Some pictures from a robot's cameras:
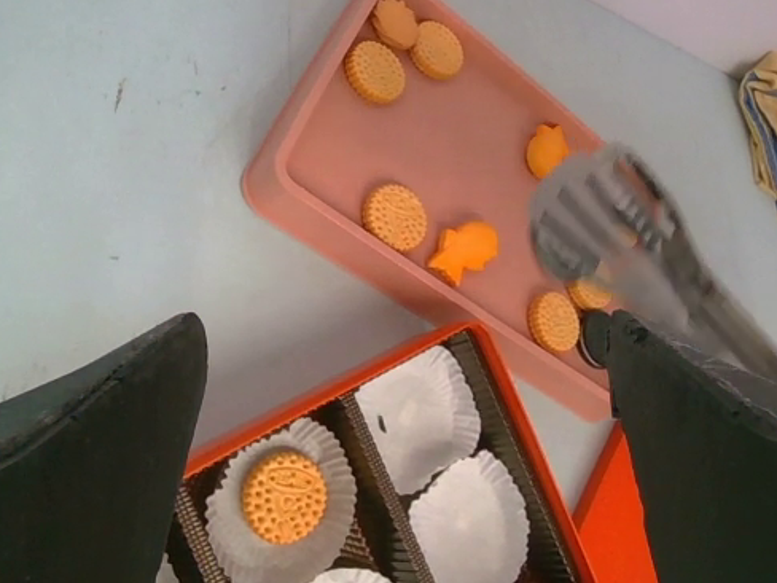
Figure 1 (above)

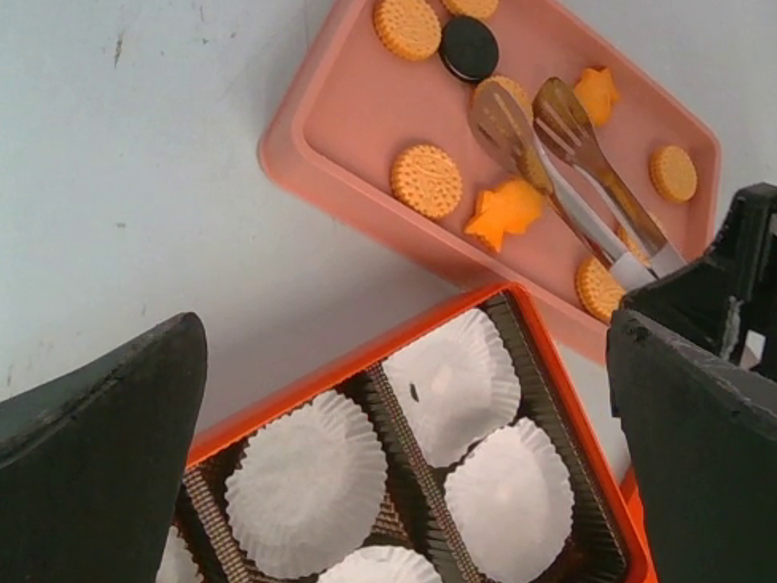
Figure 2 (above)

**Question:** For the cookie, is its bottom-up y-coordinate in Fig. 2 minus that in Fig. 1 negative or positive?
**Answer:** positive

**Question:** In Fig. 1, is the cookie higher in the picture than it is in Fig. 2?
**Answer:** no

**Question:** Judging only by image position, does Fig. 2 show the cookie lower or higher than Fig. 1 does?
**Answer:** higher

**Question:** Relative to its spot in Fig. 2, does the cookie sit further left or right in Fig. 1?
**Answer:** left

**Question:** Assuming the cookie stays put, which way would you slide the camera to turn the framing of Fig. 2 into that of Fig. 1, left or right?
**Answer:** right

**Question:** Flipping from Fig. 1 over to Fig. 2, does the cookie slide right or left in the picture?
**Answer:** right

